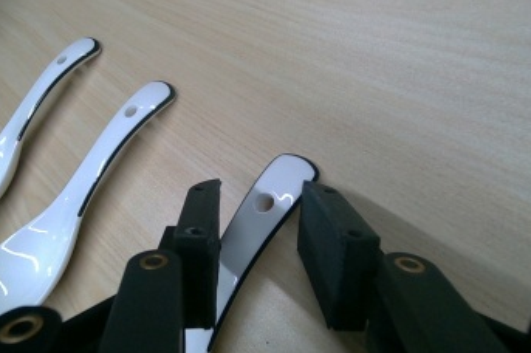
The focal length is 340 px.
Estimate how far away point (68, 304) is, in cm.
15.0
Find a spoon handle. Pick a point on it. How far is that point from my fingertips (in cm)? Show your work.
Where the fingertips would meet: at (253, 202), depth ≈ 11.2 cm
Spoon handle: at (82, 48), depth ≈ 18.1 cm
Forward = object depth - fingertip depth = 18.1 - 11.2 = 6.9 cm
Right of the fingertips ≈ -8.7 cm
Down from the fingertips ≈ -7.9 cm
Straight-line distance = √(forward² + right² + down²) = √(6.9² + (-8.7)² + (-7.9)²) = 13.6 cm
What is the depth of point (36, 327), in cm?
5.3
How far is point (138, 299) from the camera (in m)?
0.058
